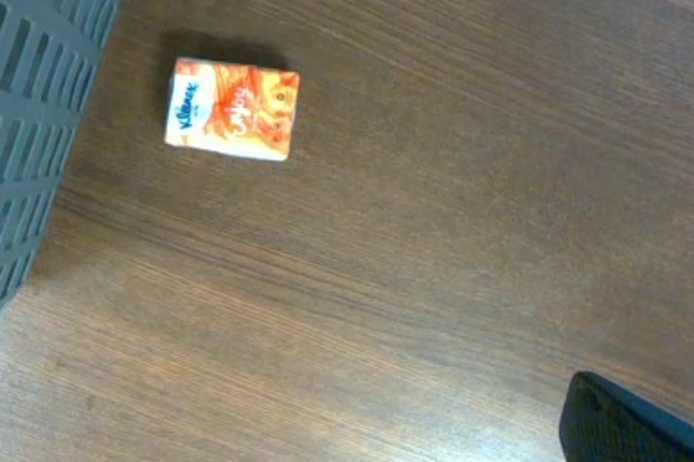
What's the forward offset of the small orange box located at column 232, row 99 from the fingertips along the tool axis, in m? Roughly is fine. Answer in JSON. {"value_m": 0.27}
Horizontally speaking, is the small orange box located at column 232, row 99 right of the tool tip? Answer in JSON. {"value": false}
